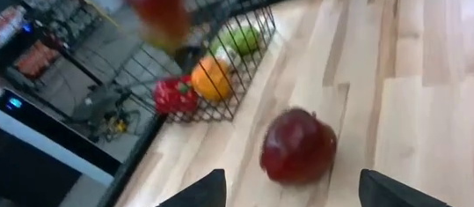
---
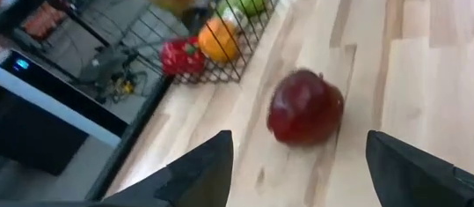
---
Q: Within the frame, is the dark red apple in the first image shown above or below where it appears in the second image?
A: Below.
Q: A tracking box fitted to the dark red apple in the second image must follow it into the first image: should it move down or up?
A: Down.
